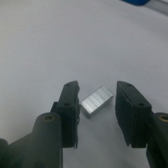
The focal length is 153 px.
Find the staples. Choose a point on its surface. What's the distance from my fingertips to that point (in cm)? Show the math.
Where the fingertips would meet: at (95, 92), depth ≈ 11.2 cm
Staples: at (96, 101), depth ≈ 11.6 cm
Ahead = object depth - fingertip depth = 11.6 - 11.2 = 0.4 cm
Right of the fingertips ≈ 0.1 cm
Down from the fingertips ≈ 0.7 cm
Straight-line distance = √(ahead² + right² + down²) = √(0.4² + 0.1² + 0.7²) = 0.8 cm
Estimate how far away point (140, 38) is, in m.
0.162
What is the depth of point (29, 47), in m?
0.164
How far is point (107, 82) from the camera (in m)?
0.134
